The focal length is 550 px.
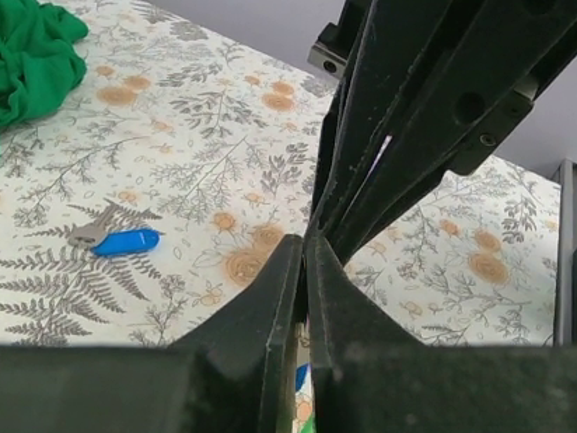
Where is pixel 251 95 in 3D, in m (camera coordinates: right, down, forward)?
(-0.043, -0.141, 0.634)

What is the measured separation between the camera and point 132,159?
1.604ft

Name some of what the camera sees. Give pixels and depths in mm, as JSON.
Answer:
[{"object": "loose blue key", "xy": [126, 243], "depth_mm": 403}]

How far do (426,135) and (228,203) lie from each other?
13.24 inches

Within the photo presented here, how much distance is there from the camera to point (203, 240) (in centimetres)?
43.2

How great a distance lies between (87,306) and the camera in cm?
36.0

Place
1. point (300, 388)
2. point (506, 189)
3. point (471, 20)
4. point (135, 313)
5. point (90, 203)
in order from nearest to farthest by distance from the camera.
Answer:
point (471, 20), point (300, 388), point (135, 313), point (90, 203), point (506, 189)

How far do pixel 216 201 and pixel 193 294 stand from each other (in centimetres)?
10.8

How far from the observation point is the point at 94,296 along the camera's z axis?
14.43 inches

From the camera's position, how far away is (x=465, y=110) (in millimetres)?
146

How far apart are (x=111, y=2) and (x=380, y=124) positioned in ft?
2.331

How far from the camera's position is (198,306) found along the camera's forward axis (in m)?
0.380

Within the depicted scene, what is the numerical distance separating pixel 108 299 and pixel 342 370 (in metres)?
0.350

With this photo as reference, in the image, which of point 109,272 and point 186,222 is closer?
point 109,272

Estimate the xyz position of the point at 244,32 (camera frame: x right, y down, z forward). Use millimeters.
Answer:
(-66, -275, 802)

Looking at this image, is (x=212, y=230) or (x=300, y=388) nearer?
(x=300, y=388)

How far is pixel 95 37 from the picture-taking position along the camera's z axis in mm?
657

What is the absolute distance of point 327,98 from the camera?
68.1cm
